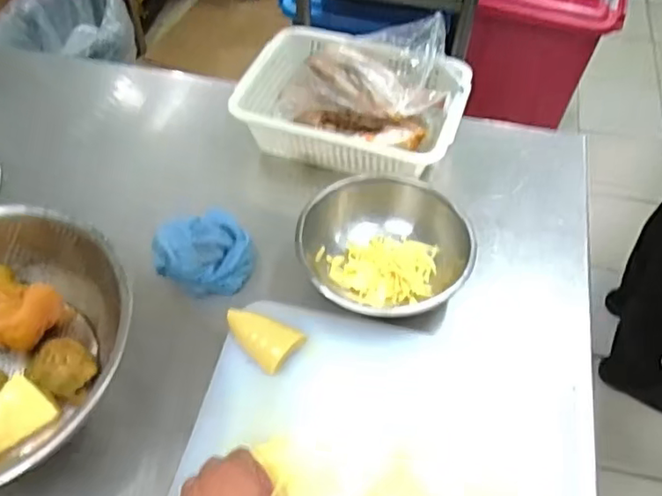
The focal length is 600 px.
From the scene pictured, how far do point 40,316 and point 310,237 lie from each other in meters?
0.321

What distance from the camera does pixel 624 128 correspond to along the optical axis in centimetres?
197.0

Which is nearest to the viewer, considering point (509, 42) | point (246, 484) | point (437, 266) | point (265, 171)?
point (246, 484)

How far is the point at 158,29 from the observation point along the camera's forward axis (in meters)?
2.609

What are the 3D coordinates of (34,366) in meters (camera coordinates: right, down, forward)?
(-0.287, 0.115, 0.587)

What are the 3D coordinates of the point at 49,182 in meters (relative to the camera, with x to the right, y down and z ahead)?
(-0.922, -0.215, 1.986)

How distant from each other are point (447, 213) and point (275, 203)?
11.64 inches

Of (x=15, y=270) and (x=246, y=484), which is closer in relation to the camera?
(x=246, y=484)

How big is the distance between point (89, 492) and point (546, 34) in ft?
5.232

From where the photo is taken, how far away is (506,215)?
0.833m

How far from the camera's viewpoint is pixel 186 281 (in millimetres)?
759

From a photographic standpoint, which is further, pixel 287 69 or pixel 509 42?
pixel 509 42

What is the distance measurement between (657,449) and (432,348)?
103.3 cm

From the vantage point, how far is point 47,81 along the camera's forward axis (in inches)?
73.33

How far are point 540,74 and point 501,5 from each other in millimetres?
228

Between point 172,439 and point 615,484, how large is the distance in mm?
1277

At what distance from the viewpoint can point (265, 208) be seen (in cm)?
92.9

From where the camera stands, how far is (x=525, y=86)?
1.765 m

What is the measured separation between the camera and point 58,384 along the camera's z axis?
57.5cm

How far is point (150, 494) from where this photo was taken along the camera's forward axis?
632mm

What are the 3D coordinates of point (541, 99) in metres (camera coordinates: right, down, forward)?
(0.623, -0.438, 1.774)

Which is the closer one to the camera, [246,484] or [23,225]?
[246,484]

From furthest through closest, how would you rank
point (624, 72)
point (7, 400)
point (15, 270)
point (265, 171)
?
point (624, 72)
point (265, 171)
point (15, 270)
point (7, 400)
